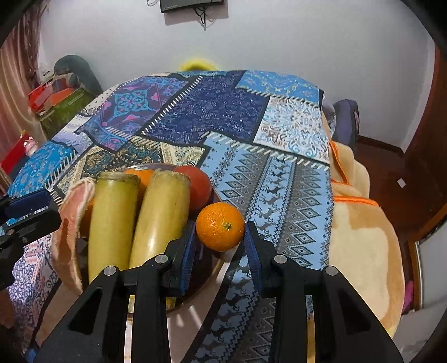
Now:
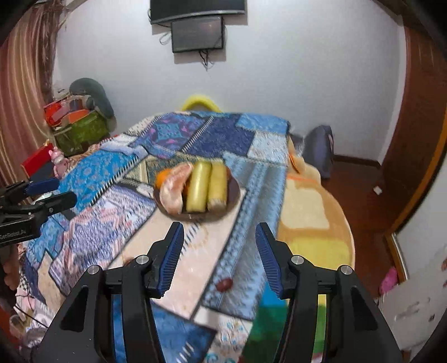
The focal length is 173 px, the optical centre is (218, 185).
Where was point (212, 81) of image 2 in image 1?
[211, 42]
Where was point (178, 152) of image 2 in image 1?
[135, 137]
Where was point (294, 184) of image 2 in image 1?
[348, 216]
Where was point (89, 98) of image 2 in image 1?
[72, 76]
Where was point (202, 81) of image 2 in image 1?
[200, 42]
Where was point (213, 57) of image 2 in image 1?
[211, 13]
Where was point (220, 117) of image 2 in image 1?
[212, 76]
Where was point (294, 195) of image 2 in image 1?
[348, 246]
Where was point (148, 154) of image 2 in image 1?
[93, 143]
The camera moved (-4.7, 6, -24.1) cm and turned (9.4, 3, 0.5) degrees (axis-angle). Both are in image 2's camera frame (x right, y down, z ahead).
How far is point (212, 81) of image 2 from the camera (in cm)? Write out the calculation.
In image 1: (211, 42)
Lens distortion: too large to triangulate
Depth ≈ 120.1 cm
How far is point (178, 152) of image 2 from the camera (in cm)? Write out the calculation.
In image 1: (135, 137)
Lens distortion: too large to triangulate
Depth ≈ 53.6 cm
